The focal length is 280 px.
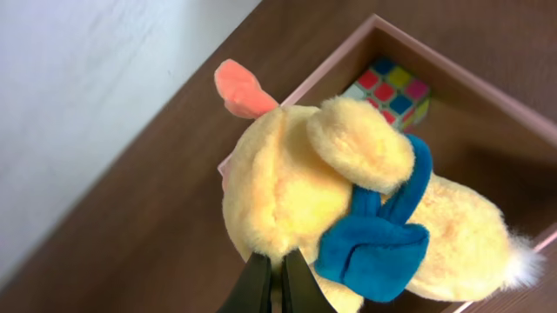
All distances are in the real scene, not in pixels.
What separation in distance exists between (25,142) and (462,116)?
49.7 cm

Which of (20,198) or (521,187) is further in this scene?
(20,198)

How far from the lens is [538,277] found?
0.740 feet

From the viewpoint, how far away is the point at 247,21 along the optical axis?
0.42 metres

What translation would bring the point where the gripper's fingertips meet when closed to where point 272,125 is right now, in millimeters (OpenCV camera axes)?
(-1, -45, 3)

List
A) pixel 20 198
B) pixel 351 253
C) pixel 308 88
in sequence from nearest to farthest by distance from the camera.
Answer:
1. pixel 351 253
2. pixel 308 88
3. pixel 20 198

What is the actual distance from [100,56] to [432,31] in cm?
38.7

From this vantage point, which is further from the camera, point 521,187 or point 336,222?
point 521,187

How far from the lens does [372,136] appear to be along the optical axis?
8.6 cm

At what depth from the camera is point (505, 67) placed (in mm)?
273

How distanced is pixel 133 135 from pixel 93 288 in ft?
0.77

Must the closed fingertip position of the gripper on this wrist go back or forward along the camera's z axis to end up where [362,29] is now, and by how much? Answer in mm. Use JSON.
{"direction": "forward", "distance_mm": 137}

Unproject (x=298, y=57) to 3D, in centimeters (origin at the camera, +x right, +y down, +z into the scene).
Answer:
(2.4, -13.0, 37.0)

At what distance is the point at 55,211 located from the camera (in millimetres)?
460

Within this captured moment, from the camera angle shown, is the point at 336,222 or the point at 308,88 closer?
the point at 336,222

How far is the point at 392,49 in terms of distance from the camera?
0.801 ft

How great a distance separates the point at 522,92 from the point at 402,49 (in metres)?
0.13

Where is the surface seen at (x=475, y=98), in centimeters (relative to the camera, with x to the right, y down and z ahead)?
(14.4, -4.3, 20.6)

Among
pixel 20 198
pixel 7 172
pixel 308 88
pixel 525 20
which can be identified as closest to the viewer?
pixel 308 88

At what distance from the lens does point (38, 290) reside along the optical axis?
0.46m

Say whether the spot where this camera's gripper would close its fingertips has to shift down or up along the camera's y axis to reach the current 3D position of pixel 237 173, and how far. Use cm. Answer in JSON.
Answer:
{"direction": "up", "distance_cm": 2.8}

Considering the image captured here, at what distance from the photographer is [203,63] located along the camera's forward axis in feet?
1.43

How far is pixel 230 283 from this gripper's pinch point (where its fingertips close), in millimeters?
267

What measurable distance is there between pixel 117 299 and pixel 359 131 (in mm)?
444

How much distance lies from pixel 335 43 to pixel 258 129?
29.3 cm

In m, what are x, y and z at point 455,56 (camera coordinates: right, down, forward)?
(0.184, -0.106, 0.293)

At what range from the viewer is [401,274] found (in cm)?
9.1
